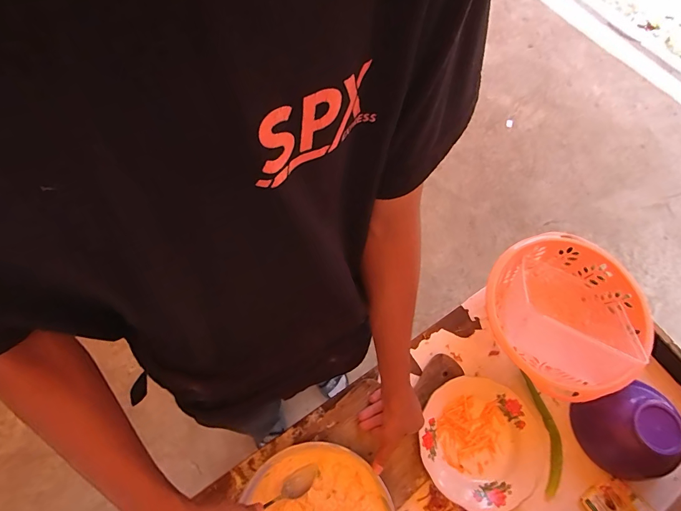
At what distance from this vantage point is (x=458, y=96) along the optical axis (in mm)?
272

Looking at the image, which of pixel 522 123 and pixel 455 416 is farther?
pixel 522 123

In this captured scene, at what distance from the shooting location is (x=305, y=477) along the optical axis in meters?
0.52

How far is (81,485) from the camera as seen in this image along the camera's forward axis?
114.4 cm

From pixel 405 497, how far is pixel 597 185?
157.5cm

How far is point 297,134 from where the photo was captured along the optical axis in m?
0.18

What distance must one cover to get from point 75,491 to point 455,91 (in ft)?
5.06

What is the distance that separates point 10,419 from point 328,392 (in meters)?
1.03

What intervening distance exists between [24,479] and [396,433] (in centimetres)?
131.7

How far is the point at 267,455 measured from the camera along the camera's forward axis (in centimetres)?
55.4

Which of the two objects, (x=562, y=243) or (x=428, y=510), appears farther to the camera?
(x=562, y=243)

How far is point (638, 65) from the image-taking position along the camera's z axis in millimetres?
1838

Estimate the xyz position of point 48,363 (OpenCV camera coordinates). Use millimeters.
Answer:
(-267, 99, 325)

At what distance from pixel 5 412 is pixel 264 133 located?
156.9 centimetres

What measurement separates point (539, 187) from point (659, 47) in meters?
1.15

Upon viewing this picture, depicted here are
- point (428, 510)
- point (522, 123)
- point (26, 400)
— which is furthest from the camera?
point (522, 123)

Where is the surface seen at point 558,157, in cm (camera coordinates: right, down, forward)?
(96.8, -43.4, 158.5)

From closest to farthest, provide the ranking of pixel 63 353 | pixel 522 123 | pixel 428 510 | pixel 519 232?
pixel 63 353 → pixel 428 510 → pixel 519 232 → pixel 522 123

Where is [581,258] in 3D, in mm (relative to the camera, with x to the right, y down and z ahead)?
(417, 6, 616)

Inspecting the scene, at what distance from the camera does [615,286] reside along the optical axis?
0.59 metres

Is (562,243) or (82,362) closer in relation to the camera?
(82,362)

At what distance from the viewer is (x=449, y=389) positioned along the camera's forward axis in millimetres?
582

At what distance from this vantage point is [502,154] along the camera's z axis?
161.5 centimetres
